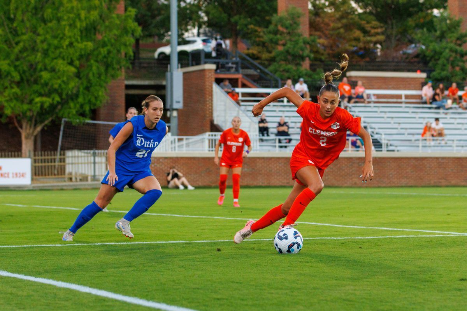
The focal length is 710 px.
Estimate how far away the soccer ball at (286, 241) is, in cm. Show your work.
Edge pixels: (273, 240), (303, 240)
Real size ≈ 32.3 cm
Apparent size = 303 - 273 = 30 px
Distance from the camera = focal length * real size / apparent size = 710 * 32.3 / 30 = 764.4 cm
